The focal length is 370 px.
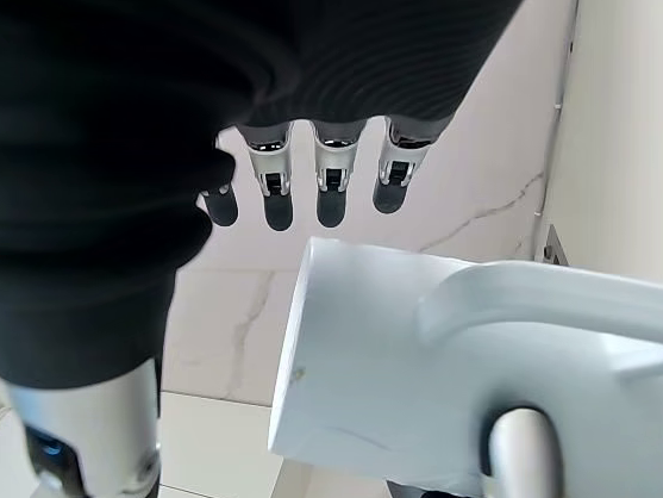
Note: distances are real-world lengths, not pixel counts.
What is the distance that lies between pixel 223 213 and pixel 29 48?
0.141m

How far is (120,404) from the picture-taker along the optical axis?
0.070 meters

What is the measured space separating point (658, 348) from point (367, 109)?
109 millimetres

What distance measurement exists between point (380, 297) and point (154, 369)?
0.076 m

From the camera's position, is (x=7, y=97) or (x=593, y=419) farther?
(x=593, y=419)

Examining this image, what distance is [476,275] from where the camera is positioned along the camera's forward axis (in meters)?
0.099

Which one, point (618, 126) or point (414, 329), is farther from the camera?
point (618, 126)

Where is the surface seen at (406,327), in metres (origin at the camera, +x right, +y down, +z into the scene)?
(0.024, 0.026, 0.124)

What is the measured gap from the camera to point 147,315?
0.064 metres

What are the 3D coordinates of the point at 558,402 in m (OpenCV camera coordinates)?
(0.071, 0.049, 0.123)

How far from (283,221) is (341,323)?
7.9 centimetres

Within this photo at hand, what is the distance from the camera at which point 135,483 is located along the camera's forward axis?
78 mm

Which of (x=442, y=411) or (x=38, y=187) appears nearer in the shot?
(x=38, y=187)

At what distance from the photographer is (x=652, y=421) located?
4.83 inches

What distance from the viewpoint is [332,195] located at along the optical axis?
0.174 meters

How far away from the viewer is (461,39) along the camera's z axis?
76 mm

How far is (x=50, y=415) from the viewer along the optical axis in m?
0.065

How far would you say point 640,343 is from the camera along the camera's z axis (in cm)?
12.0

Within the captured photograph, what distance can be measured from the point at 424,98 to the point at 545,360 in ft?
0.292

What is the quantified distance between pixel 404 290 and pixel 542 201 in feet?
2.633

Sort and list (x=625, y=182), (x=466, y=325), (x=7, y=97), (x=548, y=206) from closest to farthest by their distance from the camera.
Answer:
(x=7, y=97), (x=466, y=325), (x=625, y=182), (x=548, y=206)

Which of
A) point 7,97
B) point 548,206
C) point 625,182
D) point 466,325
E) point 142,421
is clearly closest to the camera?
point 7,97

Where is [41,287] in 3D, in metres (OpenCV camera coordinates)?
(-0.043, 0.006, 0.052)
